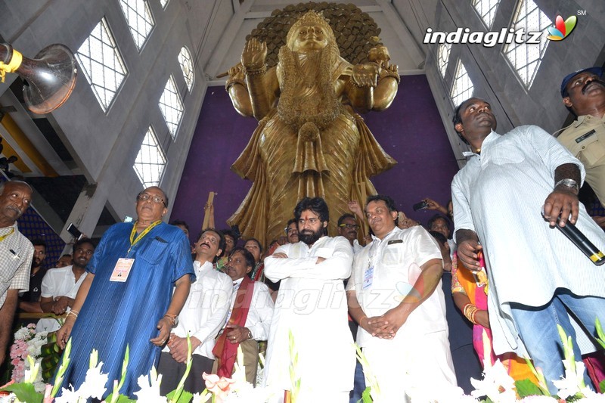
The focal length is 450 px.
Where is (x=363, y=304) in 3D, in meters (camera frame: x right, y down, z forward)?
(0.27, 0.46, 2.03)

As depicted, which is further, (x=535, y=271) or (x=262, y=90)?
(x=262, y=90)

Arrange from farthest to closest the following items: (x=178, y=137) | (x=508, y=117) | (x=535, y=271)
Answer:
(x=178, y=137) → (x=508, y=117) → (x=535, y=271)

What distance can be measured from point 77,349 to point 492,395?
5.44 ft

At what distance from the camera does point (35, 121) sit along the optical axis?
538 centimetres

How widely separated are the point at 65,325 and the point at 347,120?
3.69 meters

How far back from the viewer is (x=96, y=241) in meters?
3.82

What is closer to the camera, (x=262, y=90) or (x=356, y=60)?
(x=262, y=90)

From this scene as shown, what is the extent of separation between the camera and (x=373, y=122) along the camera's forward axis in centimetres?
849

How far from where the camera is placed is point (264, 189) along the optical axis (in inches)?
192

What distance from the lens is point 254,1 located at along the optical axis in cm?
1098

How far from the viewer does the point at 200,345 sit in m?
2.06

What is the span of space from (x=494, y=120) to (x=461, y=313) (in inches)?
35.3

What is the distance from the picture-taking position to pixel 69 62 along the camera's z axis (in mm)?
1790

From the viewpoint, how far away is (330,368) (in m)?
1.80

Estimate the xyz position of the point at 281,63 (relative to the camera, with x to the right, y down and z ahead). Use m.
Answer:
(-0.24, -1.56, 5.13)

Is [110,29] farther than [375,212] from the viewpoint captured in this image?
Yes

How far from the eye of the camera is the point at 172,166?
26.5ft

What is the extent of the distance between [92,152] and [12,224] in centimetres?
380

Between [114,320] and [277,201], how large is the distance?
2605 millimetres

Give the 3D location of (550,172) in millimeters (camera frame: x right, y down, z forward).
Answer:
(907, -105, 1653)

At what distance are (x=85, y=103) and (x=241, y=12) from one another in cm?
605

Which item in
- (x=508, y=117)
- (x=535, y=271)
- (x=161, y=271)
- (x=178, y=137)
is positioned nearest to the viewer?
(x=535, y=271)
